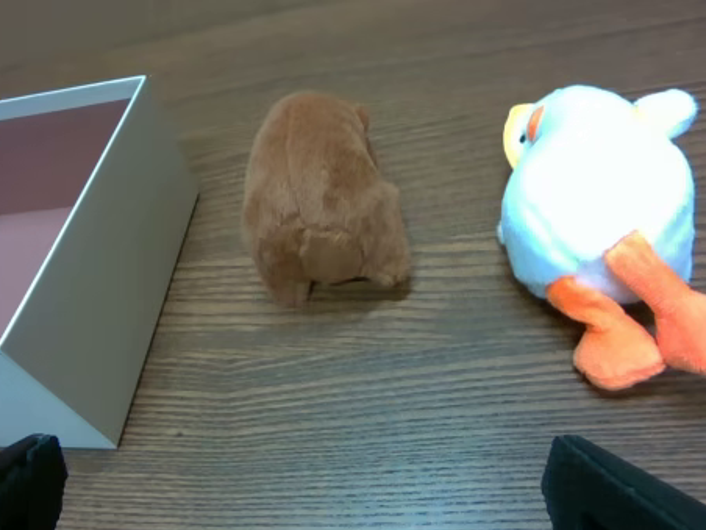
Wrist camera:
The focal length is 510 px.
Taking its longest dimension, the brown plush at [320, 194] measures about ten centimetres.
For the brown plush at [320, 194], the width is seven centimetres.
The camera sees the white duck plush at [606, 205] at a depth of twenty-one centimetres.
